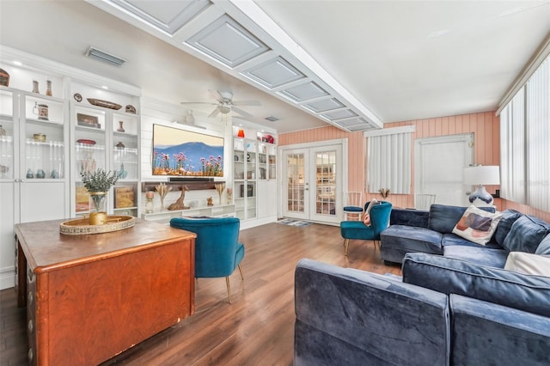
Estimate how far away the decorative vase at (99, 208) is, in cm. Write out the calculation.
Endpoints: (98, 191), (97, 225)
Physical size ≈ 25.8 cm
Size in pixels = √((98 − 97)² + (225 − 191)²) = 34 px
Focal length ≈ 230 px
Distance = focal length × physical size ÷ size in pixels = 230 × 25.8 ÷ 34 = 174.5 cm
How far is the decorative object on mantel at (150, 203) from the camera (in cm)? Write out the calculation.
Endpoints: (149, 190), (148, 213)
Physical size ≈ 38.6 cm
Size in pixels = √((149 − 148)² + (213 − 190)²) = 23 px
Distance = focal length × physical size ÷ size in pixels = 230 × 38.6 ÷ 23 = 386.0 cm
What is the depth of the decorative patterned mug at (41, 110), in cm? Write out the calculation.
Endpoints: (41, 103), (41, 120)
Physical size ≈ 19.8 cm
Size in pixels = 120 − 103 = 17 px
Distance = focal length × physical size ÷ size in pixels = 230 × 19.8 ÷ 17 = 267.9 cm
